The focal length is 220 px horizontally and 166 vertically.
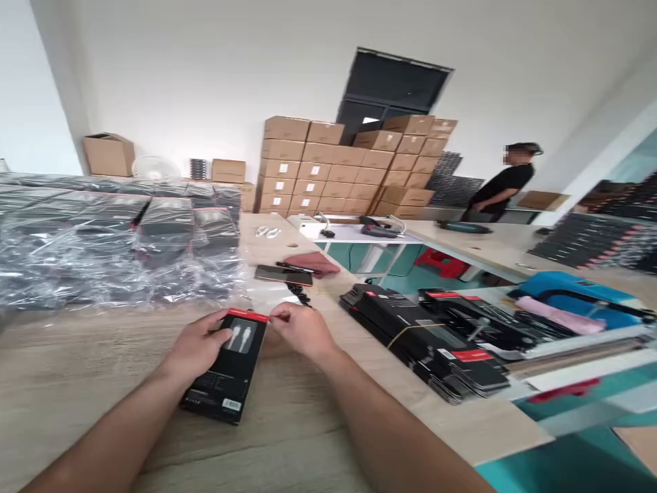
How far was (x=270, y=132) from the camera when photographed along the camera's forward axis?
200.8 centimetres

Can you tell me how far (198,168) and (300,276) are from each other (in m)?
2.163

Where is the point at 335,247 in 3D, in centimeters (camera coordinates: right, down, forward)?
(3.4, 0.4, 166.9)

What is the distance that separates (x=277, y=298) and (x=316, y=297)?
10.1 centimetres

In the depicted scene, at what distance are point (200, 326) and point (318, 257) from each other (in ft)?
1.757

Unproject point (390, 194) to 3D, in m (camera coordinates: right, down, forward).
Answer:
(0.658, -0.790, 2.868)

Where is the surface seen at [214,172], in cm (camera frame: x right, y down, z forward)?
(-114.8, -102.7, 201.7)

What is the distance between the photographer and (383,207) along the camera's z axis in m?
2.836

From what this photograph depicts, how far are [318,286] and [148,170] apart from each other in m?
1.435

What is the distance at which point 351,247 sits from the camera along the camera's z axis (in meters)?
1.668

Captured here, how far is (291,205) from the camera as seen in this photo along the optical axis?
2.465m

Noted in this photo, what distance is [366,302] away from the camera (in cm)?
50.2

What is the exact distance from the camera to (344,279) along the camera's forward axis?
2.352 feet

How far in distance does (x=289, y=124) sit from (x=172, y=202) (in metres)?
2.086

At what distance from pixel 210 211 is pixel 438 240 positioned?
133.3 centimetres

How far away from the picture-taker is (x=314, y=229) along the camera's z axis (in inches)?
43.15

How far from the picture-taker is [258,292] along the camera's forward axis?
0.525 m

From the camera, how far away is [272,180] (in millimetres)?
2201
